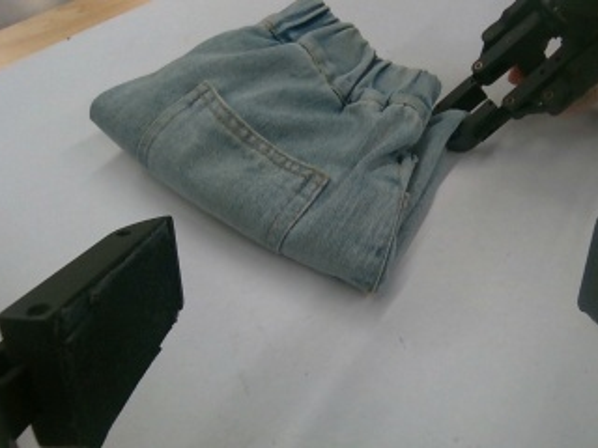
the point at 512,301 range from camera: 20.8 centimetres
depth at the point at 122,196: 26.0 centimetres
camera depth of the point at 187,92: 23.4 centimetres
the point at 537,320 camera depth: 20.2 centimetres
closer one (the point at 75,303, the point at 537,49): The point at 75,303
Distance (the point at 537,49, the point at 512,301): 17.1 centimetres
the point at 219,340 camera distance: 20.2 centimetres
